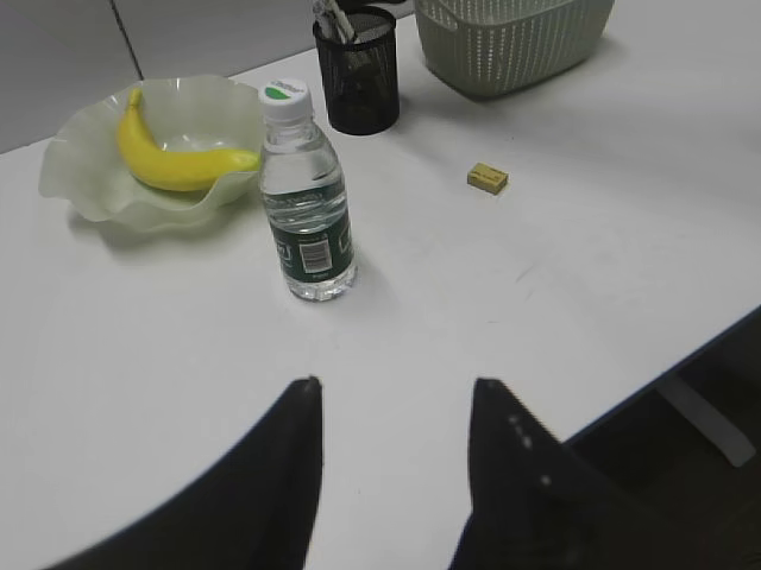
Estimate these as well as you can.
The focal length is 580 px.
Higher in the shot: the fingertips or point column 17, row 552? The fingertips
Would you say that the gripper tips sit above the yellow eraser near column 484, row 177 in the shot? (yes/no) No
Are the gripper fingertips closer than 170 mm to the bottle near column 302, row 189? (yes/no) No
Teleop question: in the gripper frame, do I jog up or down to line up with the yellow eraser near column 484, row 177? Down
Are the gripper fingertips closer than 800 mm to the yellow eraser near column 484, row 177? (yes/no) Yes
